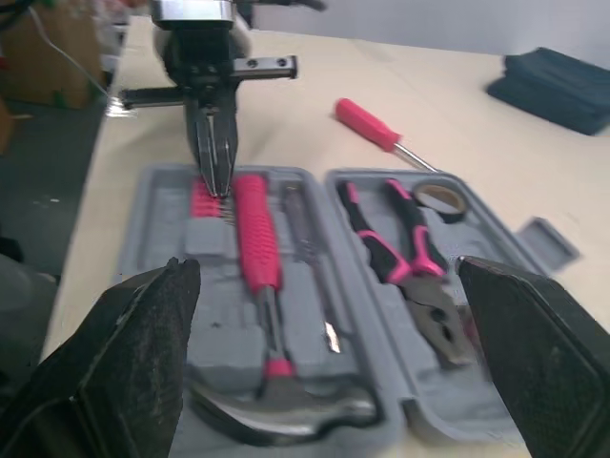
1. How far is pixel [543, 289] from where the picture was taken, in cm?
7.0
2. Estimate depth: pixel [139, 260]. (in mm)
200
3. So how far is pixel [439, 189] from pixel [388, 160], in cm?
6.9
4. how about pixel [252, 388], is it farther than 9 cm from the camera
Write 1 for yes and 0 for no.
1
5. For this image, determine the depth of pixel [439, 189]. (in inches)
11.9
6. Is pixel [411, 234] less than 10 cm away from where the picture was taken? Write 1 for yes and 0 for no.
0
